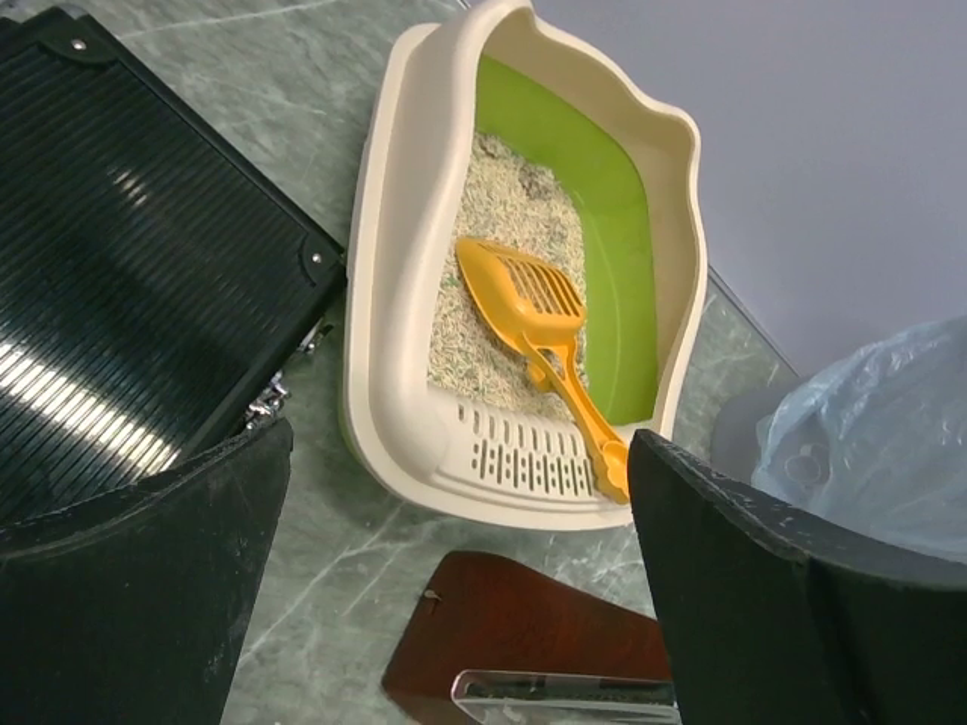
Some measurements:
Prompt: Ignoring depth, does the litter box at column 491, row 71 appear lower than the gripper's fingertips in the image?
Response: No.

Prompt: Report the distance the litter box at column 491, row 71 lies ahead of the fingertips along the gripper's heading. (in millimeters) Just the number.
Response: 399

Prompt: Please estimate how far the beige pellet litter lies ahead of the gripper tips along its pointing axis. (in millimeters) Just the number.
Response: 368

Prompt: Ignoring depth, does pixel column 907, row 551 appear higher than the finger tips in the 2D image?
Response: No.

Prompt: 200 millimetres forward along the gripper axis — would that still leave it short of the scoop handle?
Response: No.

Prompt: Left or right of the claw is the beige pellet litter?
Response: right

